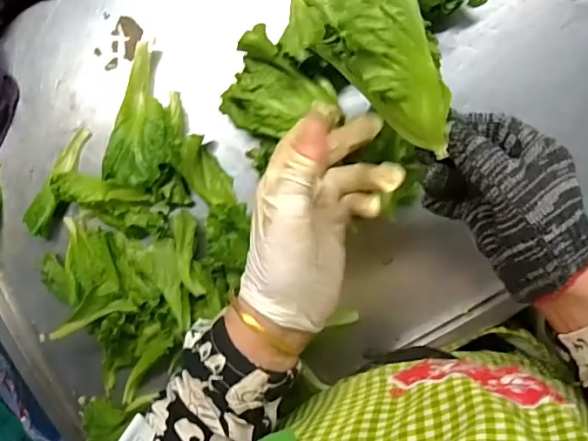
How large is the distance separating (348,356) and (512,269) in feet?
0.701

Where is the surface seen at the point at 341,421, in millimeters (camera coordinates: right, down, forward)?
(26, 116, 295)

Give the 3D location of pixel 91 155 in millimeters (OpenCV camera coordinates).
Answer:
(-191, -63, 476)

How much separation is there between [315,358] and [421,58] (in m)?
0.292

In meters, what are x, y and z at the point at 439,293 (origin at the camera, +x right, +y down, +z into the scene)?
(0.129, 0.065, 0.460)

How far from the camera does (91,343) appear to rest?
0.482m

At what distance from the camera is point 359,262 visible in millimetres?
460

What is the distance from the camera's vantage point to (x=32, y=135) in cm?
47.9

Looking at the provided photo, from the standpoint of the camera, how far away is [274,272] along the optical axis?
30.1 centimetres

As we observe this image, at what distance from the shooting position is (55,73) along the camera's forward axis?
47.1 cm

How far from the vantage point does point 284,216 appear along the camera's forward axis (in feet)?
0.972

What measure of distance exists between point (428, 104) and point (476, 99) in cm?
16.6

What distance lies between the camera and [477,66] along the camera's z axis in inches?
17.17

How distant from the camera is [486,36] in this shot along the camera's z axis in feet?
1.422

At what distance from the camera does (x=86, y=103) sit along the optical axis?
1.551 feet
